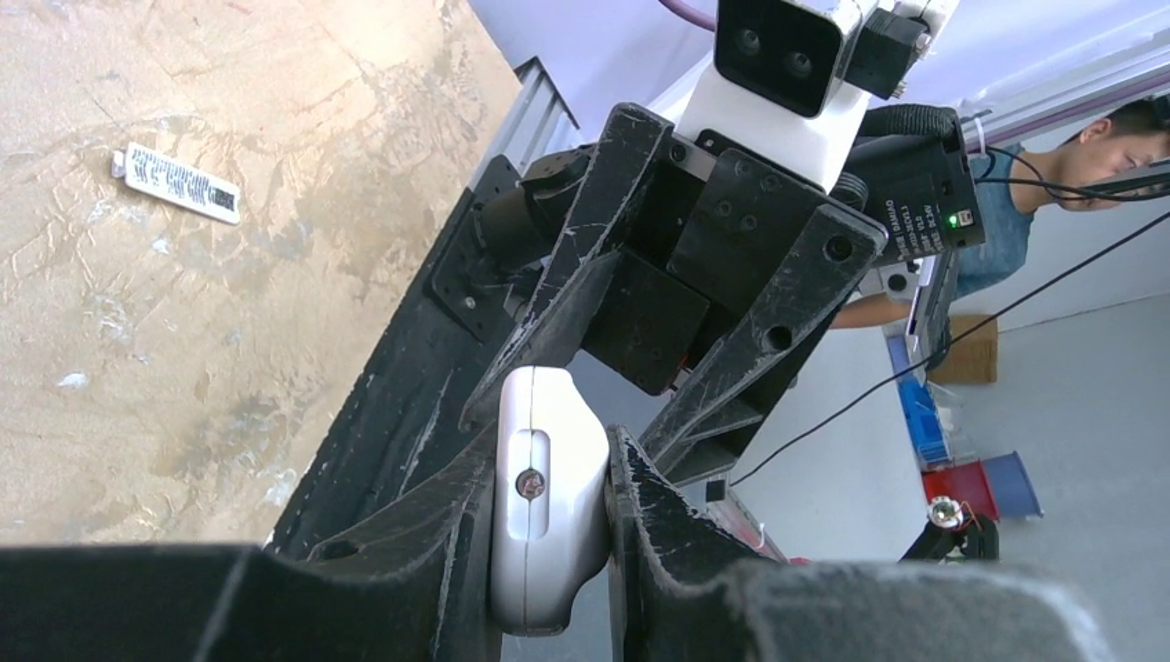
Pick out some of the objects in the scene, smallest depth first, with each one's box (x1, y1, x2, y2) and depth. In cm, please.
- cardboard box: [0, 0, 520, 545]; 27.3 cm
- blue plastic bin: [982, 452, 1043, 519]; 228.9 cm
- red plastic bin: [923, 461, 1000, 520]; 239.2 cm
- blue plastic bin: [898, 379, 951, 465]; 265.8 cm
- cardboard box: [929, 316, 999, 385]; 275.3 cm

